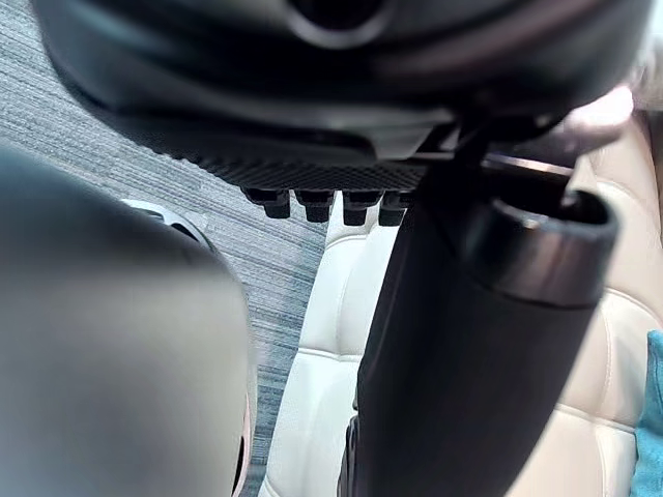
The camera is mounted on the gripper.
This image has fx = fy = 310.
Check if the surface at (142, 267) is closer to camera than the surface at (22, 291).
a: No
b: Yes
a: No
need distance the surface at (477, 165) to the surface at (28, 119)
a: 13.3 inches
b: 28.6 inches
b: 28.6 inches
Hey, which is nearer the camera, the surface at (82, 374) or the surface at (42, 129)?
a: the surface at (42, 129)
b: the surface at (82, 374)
b: the surface at (82, 374)
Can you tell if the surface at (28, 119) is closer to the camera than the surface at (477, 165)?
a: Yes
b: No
b: No
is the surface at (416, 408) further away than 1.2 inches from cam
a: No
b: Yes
b: Yes
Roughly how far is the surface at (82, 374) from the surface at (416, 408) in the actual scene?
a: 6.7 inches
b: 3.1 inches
b: 3.1 inches
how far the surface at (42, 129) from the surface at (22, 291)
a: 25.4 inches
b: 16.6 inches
a: 25.4 inches
